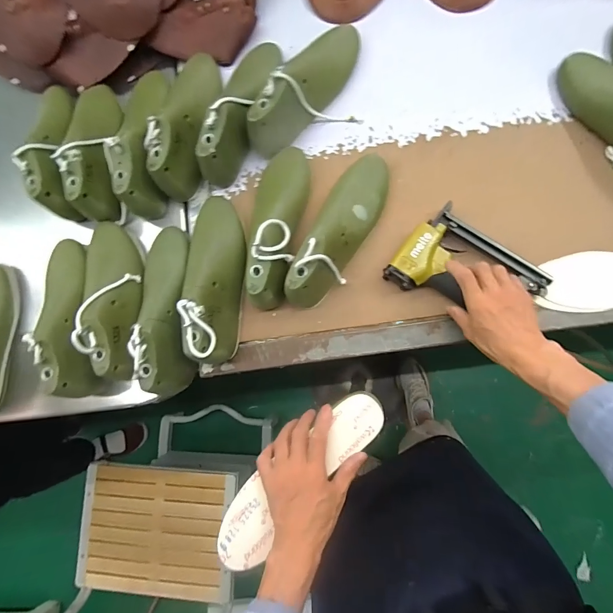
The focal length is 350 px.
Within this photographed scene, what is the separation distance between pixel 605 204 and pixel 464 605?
54.2 centimetres

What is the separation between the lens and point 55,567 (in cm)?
164.5

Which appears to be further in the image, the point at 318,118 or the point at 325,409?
the point at 318,118

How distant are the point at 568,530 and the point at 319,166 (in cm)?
133.8

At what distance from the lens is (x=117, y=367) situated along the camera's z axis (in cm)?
51.4

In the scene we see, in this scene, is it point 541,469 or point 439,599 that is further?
point 541,469

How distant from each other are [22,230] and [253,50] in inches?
22.84

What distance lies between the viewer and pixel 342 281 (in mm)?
518

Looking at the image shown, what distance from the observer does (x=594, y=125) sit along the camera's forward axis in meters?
0.482

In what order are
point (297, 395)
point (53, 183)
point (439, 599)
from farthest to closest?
point (297, 395) → point (53, 183) → point (439, 599)

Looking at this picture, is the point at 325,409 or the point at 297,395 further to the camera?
the point at 297,395

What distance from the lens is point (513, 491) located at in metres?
1.137

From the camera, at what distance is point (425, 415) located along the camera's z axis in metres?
1.075

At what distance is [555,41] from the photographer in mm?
524

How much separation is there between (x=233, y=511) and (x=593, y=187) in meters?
0.669

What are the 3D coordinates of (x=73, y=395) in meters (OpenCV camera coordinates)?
(-0.346, 0.131, 0.538)

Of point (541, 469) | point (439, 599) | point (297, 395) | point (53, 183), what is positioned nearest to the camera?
point (439, 599)

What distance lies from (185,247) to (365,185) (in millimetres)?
300

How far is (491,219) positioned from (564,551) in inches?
46.14

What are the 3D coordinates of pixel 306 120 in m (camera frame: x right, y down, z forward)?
(0.001, -0.306, 0.557)

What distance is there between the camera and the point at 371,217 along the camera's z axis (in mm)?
512

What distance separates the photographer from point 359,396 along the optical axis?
44.7cm

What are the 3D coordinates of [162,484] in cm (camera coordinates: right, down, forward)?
(-34.9, 43.3, 88.0)
